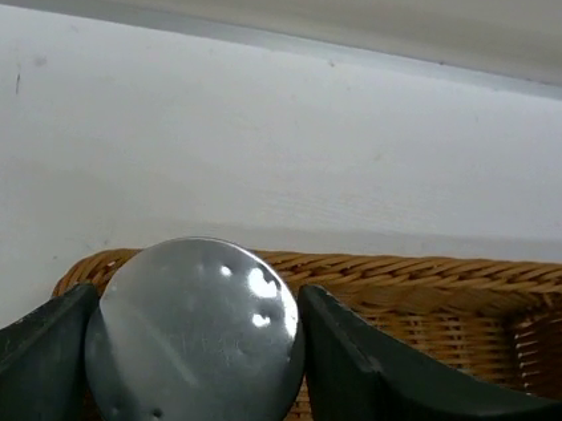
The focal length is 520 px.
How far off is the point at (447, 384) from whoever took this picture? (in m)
0.078m
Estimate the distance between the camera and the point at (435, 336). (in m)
0.324m
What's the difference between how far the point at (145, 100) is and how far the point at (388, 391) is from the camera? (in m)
0.285m
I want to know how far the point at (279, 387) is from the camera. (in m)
0.118m
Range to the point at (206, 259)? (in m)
0.127m
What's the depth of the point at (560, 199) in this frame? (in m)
0.403m
